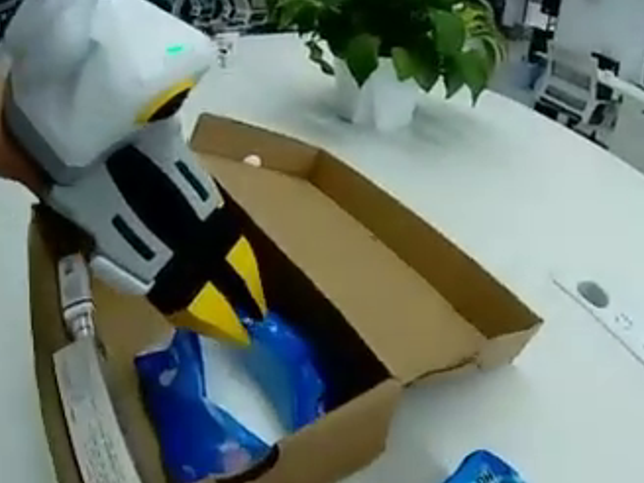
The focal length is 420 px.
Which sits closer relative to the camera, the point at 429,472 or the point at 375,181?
the point at 429,472

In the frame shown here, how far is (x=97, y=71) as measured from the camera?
4.82 inches

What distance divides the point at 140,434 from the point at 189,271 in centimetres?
12.0

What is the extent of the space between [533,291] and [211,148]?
0.34m

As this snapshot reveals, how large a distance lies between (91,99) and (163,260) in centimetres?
8.7

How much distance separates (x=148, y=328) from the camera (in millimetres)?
302

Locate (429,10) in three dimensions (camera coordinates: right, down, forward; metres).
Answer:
(0.149, -0.336, 0.512)

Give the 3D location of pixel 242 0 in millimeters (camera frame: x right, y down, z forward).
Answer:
(-1118, -3625, 5314)

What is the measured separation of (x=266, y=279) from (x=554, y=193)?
1.595 feet

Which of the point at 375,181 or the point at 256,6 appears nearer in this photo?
the point at 375,181

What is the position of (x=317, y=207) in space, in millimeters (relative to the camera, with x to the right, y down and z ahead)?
(-5, -32, 387)

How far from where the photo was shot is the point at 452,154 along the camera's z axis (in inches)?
24.36

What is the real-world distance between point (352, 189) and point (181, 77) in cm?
28.9

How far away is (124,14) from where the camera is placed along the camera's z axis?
12.7 cm

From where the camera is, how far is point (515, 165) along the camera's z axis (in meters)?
0.61

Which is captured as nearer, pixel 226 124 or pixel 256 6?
pixel 226 124

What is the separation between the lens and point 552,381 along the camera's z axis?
10.91 inches

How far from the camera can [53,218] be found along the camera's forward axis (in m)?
0.31

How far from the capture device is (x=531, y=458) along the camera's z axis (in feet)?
0.73

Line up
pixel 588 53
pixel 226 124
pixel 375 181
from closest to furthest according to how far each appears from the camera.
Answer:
pixel 226 124
pixel 375 181
pixel 588 53

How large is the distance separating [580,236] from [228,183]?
0.42 metres

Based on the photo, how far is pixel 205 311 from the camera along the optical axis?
0.653 ft

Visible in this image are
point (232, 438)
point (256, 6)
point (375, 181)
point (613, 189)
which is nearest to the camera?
point (232, 438)
